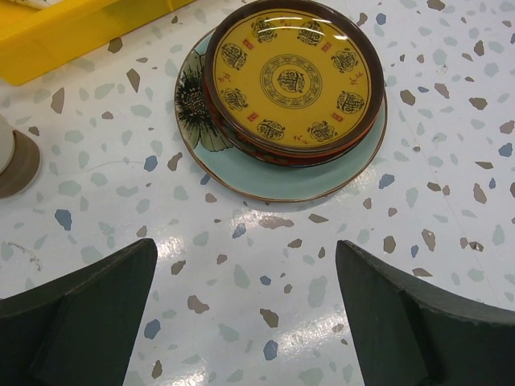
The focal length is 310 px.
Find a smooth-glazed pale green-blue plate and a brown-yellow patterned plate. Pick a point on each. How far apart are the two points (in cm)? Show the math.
Smooth-glazed pale green-blue plate: at (265, 181), depth ~ 27.4 cm
Brown-yellow patterned plate: at (290, 76), depth ~ 27.3 cm
Offset in the image plane ~ 9.3 cm
Depth offset = 27.4 - 27.3 = 0.1 cm
Straight-line distance = sqrt(offset in the image plane**2 + depth offset**2) = sqrt(9.3**2 + 0.1**2) = 9.3 cm
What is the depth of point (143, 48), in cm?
31.8
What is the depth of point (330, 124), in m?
0.264
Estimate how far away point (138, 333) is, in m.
0.256
